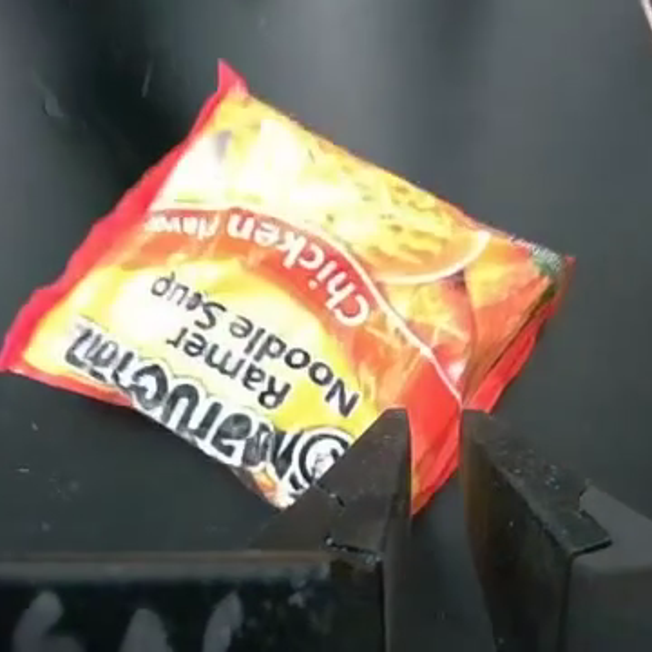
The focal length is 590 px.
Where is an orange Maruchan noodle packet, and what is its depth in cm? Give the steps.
Pixel: (281, 299)
Edges: (207, 452), (369, 165)
Size in pixels = √((369 − 207)² + (452 − 165)²) = 330 px
Actual size ≈ 8.8 cm
Depth = focal length × actual size / size in pixels = 590 × 8.8 / 330 = 15.7 cm
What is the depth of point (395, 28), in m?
0.23
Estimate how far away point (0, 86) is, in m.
0.22
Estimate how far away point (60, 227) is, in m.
0.20
